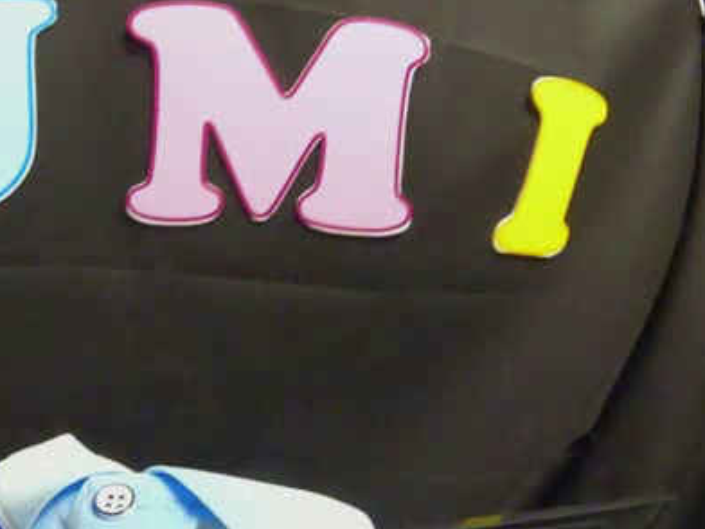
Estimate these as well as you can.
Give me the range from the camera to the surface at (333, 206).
about 73.6 cm
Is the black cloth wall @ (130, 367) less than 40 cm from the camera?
no
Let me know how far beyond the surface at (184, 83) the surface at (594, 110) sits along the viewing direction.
about 20.3 cm
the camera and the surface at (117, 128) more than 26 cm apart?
yes
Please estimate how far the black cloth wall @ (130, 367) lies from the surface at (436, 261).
about 44.5 cm
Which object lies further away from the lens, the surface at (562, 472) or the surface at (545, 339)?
the surface at (562, 472)
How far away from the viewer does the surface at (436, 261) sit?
about 81.5 cm
